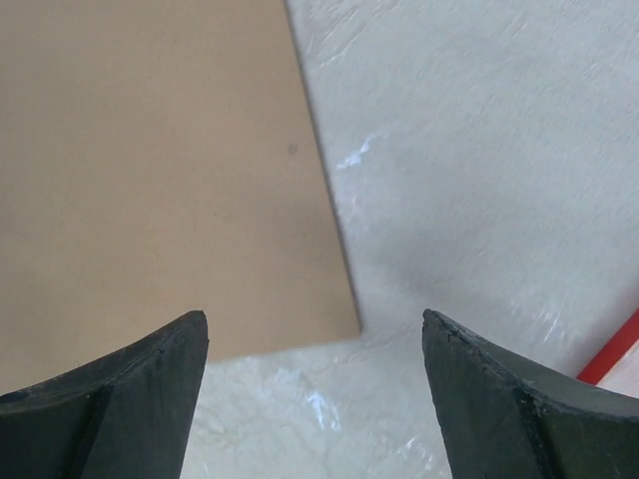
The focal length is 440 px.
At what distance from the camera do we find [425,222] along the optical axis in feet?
0.689

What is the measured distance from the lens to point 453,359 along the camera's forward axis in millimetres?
113

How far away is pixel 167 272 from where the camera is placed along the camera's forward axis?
25.2cm

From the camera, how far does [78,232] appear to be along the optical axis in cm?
27.0

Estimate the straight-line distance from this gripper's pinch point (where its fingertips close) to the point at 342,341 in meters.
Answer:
0.081

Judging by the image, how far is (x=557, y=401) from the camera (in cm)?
6.8

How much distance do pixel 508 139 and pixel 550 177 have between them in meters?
0.025

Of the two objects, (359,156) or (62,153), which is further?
(62,153)

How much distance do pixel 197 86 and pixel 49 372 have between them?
8.18 inches

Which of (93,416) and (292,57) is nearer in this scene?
(93,416)

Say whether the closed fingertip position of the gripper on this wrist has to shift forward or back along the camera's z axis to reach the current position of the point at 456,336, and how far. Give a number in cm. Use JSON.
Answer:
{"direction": "back", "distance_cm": 3.5}

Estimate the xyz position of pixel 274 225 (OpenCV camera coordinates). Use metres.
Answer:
(-0.024, -0.008, 0.233)

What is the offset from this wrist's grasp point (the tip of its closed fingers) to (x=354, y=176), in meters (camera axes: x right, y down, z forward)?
(0.020, -0.060, 0.072)

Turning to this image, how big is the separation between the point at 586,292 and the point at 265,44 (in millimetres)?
199

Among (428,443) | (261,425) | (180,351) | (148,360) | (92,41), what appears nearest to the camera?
(148,360)

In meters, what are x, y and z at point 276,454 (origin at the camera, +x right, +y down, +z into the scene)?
(-0.024, 0.119, 0.236)

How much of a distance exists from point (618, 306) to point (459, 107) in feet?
0.371

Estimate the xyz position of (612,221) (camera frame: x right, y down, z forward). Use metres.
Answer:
(0.127, -0.008, 0.186)

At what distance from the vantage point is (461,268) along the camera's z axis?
0.205 m

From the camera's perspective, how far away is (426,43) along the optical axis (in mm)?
208

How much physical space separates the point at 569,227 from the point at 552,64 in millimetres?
73

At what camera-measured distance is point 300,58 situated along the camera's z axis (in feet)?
0.747

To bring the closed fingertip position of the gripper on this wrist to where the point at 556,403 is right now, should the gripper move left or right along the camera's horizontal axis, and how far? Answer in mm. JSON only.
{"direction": "right", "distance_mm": 39}

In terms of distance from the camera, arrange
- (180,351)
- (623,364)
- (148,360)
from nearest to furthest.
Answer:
(148,360) < (180,351) < (623,364)

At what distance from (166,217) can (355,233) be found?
11.2cm

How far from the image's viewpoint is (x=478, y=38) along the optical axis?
201 mm

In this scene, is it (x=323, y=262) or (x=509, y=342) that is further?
(x=323, y=262)
